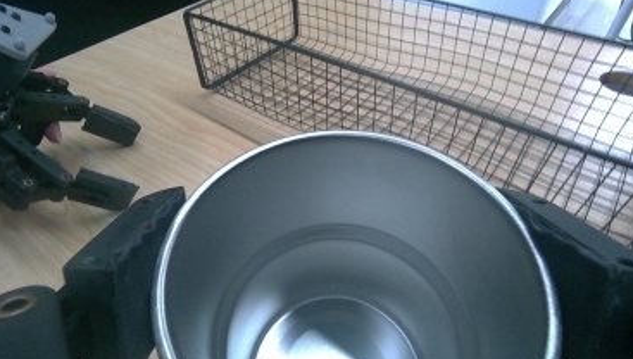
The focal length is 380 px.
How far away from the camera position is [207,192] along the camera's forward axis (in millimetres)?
77

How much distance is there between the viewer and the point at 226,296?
0.288ft

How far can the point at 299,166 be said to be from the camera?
0.293ft

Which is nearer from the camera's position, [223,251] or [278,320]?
[223,251]

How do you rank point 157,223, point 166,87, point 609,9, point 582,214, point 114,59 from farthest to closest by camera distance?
point 609,9
point 114,59
point 166,87
point 582,214
point 157,223

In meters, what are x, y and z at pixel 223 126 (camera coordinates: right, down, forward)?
(-0.085, -0.048, 0.338)

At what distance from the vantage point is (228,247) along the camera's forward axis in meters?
0.09

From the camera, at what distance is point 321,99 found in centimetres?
36.5

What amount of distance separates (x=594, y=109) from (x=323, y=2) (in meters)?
0.38

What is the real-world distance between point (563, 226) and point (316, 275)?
2.38 inches

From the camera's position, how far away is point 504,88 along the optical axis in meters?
0.37

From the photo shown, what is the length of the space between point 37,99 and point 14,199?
0.09 metres

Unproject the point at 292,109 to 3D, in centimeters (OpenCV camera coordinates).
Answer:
(-2.3, -6.6, 35.4)

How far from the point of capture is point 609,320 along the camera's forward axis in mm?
63

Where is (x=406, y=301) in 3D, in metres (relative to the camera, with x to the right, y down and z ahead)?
(0.024, 0.032, 0.100)

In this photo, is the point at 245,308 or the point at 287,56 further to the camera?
the point at 287,56

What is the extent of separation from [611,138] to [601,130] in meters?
0.01

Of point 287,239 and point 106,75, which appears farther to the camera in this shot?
point 106,75

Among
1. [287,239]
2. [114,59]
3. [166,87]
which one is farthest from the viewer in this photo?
[114,59]

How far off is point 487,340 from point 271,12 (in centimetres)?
53.9

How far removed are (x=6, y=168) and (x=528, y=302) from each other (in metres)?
0.26

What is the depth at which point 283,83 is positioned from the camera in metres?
0.39

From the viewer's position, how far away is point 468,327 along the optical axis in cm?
8.4
